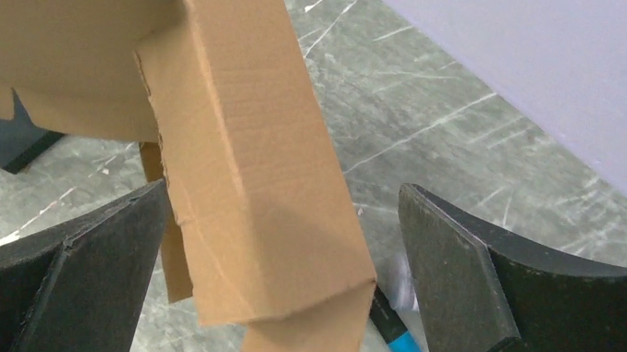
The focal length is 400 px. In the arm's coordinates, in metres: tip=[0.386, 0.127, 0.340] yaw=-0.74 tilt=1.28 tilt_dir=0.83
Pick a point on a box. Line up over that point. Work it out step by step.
Box: at (142, 52)
Going straight down, the gripper lands at: (286, 222)
Offset right in the image ≈ -0.091 m
Offset up in the image ≈ 0.107 m
Image right, in the arm's axes = (cos(yaw), sin(yaw)) = (cos(-0.74), sin(-0.74)) = (0.738, -0.674)
Image up, in the arm's axes = (-sin(yaw), cos(yaw)) = (0.674, 0.738)
Move = offset right × image right + offset up × image up = -0.091 × (0.738, -0.674) + 0.107 × (0.674, 0.738) = (0.005, 0.140) m
Goal = tip + move = (0.386, 0.127) + (0.005, 0.140) = (0.391, 0.267) m
Length of the move = √(0.005² + 0.140²) = 0.140 m
Lined up before the move (within 0.02 m)? 0.140 ≥ 0.02, so no
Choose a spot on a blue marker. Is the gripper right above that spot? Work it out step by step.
Blue marker: at (393, 331)
Going straight down, the gripper lands at: (286, 222)
Offset right in the image ≈ 0.108 m
Offset up in the image ≈ -0.057 m
Image right, in the arm's axes = (cos(yaw), sin(yaw)) = (cos(-0.74), sin(-0.74)) = (0.738, -0.674)
Image up, in the arm's axes = (-sin(yaw), cos(yaw)) = (0.674, 0.738)
Move = offset right × image right + offset up × image up = 0.108 × (0.738, -0.674) + (-0.057) × (0.674, 0.738) = (0.041, -0.115) m
Goal = tip + move = (0.386, 0.127) + (0.041, -0.115) = (0.427, 0.012) m
Length of the move = √(0.041² + (-0.115)²) = 0.122 m
Lined up (within 0.02 m)? 0.122 ≥ 0.02, so no
